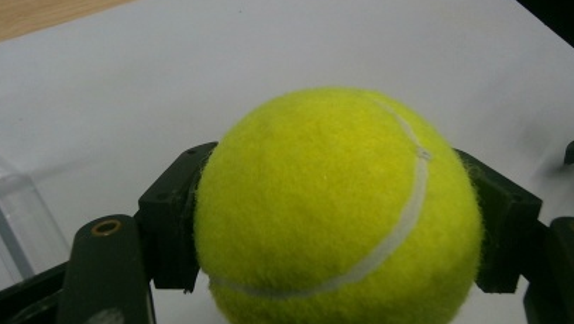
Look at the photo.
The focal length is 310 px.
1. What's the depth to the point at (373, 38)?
Approximately 32.1 cm.
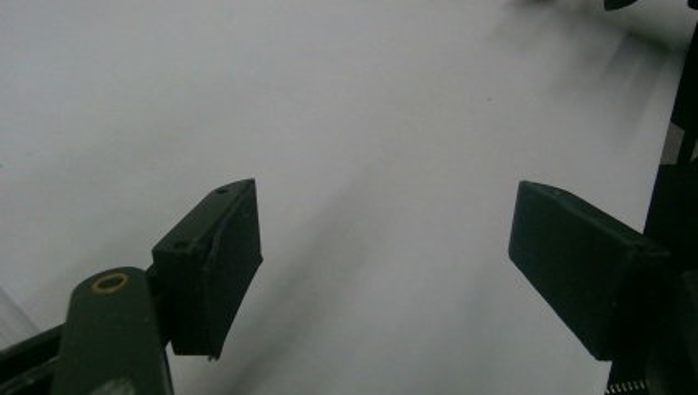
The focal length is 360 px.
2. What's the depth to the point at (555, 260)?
Approximately 8.9 cm.
